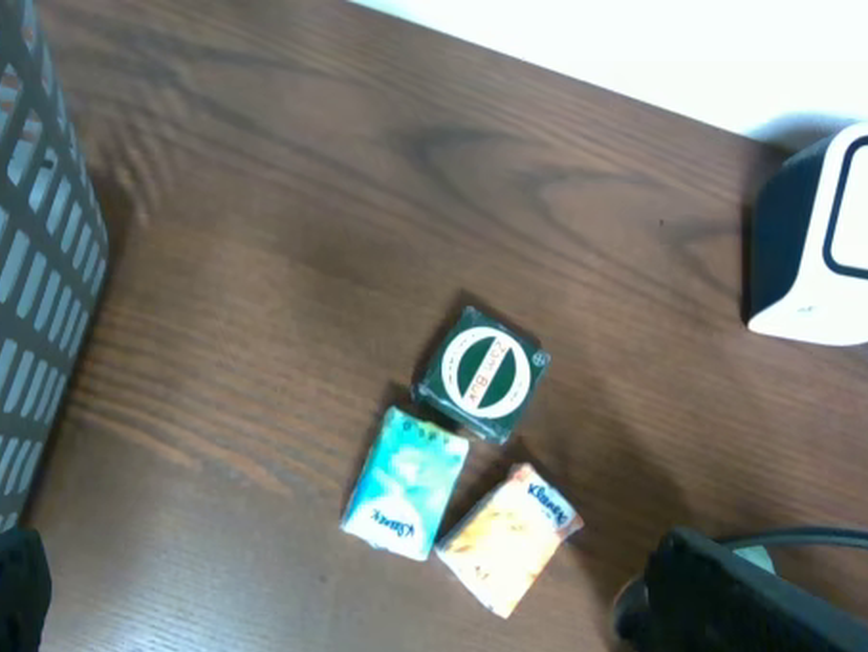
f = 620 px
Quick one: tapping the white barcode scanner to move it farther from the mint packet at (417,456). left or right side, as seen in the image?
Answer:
Left
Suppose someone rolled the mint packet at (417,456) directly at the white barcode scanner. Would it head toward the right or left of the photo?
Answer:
Right
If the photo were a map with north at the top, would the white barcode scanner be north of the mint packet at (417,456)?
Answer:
Yes
